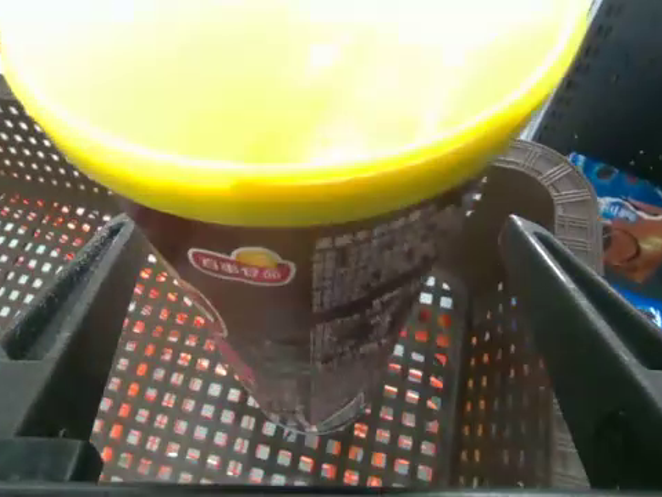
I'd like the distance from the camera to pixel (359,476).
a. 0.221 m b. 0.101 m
a
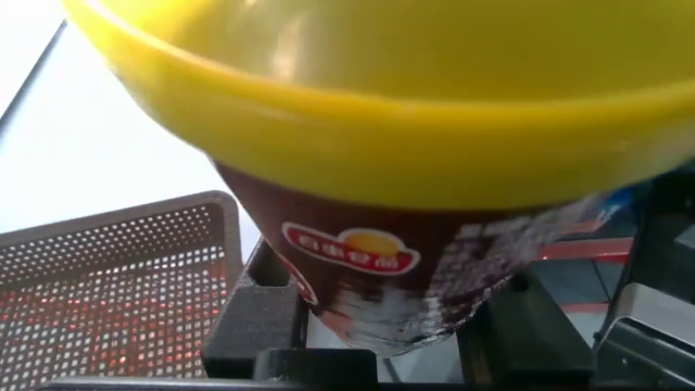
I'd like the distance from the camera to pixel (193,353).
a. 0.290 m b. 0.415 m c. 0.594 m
b
